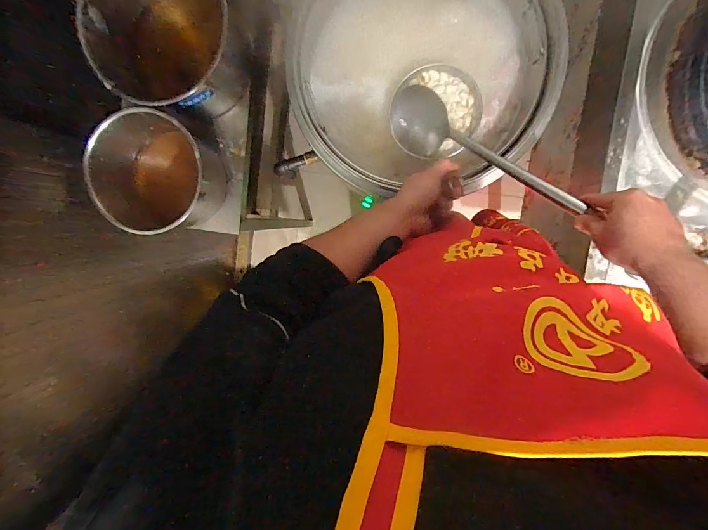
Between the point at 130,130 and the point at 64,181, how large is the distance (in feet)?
0.537

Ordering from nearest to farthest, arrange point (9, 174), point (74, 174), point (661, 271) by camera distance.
point (661, 271)
point (9, 174)
point (74, 174)

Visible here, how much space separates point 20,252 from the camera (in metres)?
0.598

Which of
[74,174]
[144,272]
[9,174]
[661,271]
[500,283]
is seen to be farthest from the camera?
[144,272]

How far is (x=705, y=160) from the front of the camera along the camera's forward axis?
623 mm

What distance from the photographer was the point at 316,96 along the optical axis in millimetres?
716

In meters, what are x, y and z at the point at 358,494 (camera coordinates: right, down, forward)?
(0.002, 0.097, 0.151)

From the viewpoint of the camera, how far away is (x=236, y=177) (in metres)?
0.681

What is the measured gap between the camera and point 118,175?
0.626m

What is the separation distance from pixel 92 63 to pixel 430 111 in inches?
22.15

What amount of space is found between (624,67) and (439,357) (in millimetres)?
712

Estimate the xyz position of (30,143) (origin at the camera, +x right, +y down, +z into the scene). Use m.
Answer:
(-0.501, -0.188, 0.555)

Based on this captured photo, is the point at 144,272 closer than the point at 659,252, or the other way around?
the point at 659,252

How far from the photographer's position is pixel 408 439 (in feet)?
0.552

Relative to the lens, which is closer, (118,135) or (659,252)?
(659,252)

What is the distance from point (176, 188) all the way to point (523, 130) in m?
0.685

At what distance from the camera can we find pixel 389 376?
200 millimetres

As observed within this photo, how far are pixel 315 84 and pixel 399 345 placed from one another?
64.4cm

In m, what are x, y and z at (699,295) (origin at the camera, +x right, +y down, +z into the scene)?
(0.356, 0.031, 0.369)

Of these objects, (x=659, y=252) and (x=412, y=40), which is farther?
(x=412, y=40)

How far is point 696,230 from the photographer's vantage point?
0.689 meters

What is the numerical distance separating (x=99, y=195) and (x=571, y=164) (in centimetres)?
91.1

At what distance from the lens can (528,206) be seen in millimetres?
972
